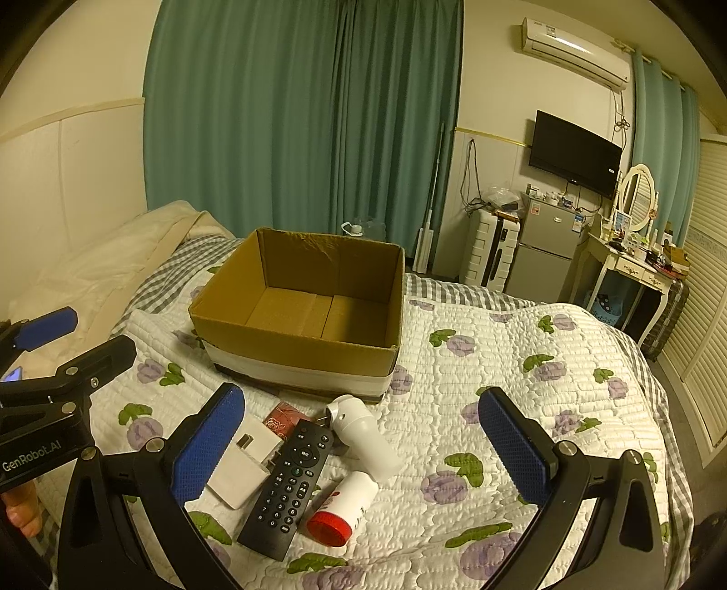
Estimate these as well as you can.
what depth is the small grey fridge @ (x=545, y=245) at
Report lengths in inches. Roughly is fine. approx. 55in
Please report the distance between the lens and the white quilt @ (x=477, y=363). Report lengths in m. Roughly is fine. approx. 0.36m
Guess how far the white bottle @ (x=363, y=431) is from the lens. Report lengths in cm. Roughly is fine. approx. 25cm
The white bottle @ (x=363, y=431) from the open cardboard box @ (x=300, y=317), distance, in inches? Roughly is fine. approx. 8in
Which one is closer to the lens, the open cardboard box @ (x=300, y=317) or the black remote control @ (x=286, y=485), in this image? the black remote control
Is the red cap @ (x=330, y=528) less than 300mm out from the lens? yep
